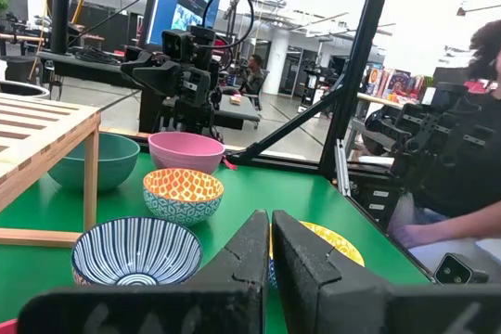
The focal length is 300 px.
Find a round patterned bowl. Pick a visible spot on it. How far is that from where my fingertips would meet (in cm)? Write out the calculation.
Where the fingertips would meet: pixel (270, 222), depth ≈ 11.0 cm
Round patterned bowl: pixel (135, 250), depth ≈ 33.1 cm
Ahead = object depth - fingertip depth = 33.1 - 11.0 = 22.1 cm
Right of the fingertips ≈ -12.8 cm
Down from the fingertips ≈ 7.0 cm
Total distance = sqrt(ahead^2 + right^2 + down^2) = sqrt(22.1^2 + (-12.8)^2 + 7.0^2) = 26.5 cm
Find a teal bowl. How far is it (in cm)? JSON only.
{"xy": [120, 148], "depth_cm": 54.9}
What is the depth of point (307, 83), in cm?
442.5
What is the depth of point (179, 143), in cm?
64.7
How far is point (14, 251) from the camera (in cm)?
33.1
